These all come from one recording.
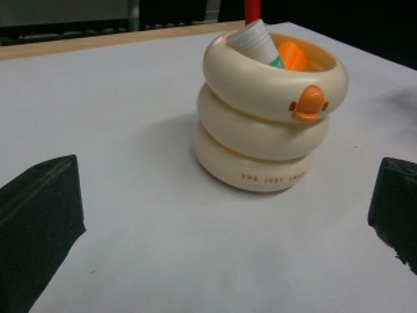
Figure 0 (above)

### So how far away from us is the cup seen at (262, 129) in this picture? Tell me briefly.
The cup seen at (262, 129) sits about 19.4 centimeters away.

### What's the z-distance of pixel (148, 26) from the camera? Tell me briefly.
I'd estimate 236.0 centimeters.

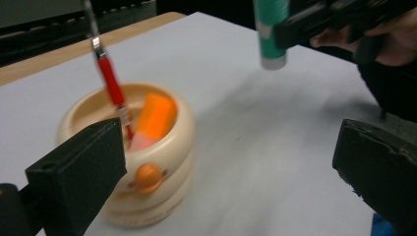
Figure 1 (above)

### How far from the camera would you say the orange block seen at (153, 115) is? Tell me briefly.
Depth: 18.0 centimeters.

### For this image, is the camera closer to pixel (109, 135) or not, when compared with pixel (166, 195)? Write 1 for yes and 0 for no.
1

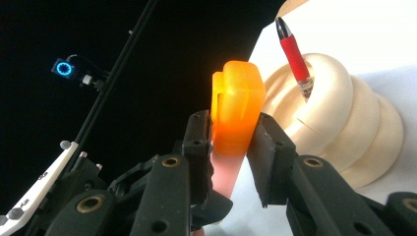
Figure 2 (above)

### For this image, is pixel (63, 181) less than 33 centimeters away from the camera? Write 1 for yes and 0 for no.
1

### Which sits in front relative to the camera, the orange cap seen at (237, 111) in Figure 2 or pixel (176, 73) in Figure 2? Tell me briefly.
The closer one is the orange cap seen at (237, 111) in Figure 2.

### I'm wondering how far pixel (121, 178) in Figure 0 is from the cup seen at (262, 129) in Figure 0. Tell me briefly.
Close to 11.2 centimeters.

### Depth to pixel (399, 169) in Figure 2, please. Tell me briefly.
17.0 centimeters from the camera.

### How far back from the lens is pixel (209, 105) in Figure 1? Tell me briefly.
I'd say 32.8 centimeters.

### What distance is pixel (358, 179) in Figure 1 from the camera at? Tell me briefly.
Pixel (358, 179) in Figure 1 sits about 7.5 centimeters away.

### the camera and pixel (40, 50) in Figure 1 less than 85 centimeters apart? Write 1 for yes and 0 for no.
0

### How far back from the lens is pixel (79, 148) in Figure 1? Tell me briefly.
6.2 centimeters or so.

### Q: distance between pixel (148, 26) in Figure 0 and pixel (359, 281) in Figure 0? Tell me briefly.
Best guess: 251.8 centimeters.

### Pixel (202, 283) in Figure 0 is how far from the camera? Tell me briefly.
Approximately 17.0 centimeters.

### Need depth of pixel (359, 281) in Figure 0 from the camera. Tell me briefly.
I'd estimate 18.9 centimeters.

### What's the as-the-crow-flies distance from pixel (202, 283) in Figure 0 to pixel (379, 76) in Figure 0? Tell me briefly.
approx 47.7 centimeters

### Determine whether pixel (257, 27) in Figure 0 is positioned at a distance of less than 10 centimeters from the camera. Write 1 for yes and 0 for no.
0

